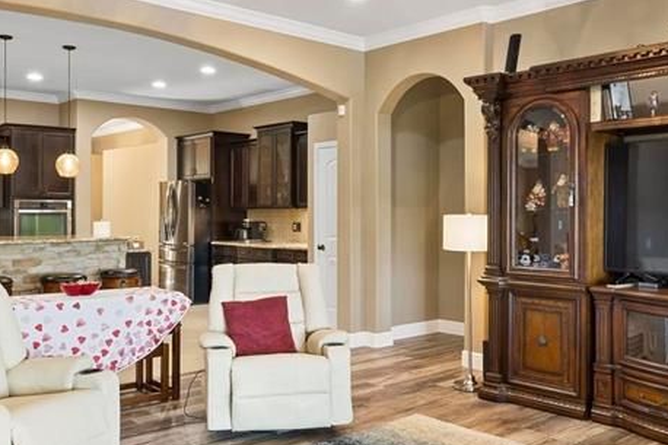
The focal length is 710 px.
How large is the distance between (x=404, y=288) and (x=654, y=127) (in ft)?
11.1

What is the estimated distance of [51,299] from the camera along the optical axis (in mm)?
4335

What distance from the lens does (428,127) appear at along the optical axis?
752 cm

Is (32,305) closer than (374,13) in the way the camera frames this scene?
Yes

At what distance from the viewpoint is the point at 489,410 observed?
15.5ft

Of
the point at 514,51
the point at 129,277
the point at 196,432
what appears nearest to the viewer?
the point at 196,432

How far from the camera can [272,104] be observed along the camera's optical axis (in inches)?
375

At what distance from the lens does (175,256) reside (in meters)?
10.1

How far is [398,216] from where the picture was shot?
7.22 meters

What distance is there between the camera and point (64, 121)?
9.52 m

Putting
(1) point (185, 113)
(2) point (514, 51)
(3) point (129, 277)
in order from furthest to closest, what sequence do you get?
(1) point (185, 113)
(3) point (129, 277)
(2) point (514, 51)

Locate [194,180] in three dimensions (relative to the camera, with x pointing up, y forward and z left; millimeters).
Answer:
(593, 9863, 1955)

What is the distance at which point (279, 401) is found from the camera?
4.03 meters

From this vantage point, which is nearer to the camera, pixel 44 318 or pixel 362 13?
pixel 44 318

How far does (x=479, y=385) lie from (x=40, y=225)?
6383mm

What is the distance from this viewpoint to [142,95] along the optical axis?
32.0 feet

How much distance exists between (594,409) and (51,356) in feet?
10.8

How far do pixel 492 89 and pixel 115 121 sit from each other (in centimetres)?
669

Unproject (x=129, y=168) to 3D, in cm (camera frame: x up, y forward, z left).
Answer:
(97, 1267, 369)

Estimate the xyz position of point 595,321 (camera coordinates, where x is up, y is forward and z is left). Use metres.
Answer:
(-0.63, 4.54, -1.66)

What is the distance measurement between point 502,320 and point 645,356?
993 millimetres

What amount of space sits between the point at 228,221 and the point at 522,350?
19.2 ft

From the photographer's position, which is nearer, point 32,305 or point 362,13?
point 32,305
